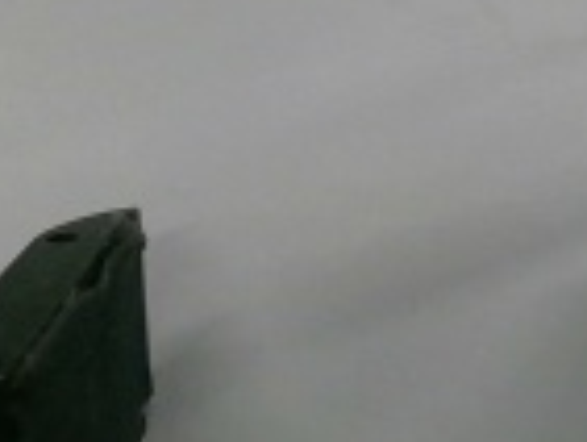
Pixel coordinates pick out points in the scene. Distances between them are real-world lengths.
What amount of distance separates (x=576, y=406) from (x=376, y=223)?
0.112ft

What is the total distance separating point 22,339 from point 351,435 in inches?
1.82

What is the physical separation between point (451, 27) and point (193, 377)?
0.065 meters

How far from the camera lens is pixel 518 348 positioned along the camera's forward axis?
4.30 inches

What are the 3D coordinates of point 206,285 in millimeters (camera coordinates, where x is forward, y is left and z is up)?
(116, 11, -8)

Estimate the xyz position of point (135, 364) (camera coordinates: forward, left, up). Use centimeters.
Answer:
(9.4, 1.6, -1.5)

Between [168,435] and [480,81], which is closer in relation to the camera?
[168,435]

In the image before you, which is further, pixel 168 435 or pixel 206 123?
pixel 206 123

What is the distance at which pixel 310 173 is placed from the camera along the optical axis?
0.123 meters

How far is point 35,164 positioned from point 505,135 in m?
0.065

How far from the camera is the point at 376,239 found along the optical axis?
0.118m

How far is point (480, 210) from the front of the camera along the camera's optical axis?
4.69 inches

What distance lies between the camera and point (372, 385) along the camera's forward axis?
0.354 feet

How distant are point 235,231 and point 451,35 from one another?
45 millimetres

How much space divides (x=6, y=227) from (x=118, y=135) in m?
0.020

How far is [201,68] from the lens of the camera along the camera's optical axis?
133 mm

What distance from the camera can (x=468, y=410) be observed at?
0.347 feet

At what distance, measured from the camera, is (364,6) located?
0.138 meters

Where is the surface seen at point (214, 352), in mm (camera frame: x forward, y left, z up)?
(111, 10, -16)

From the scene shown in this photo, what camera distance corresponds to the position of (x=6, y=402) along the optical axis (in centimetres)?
6.6
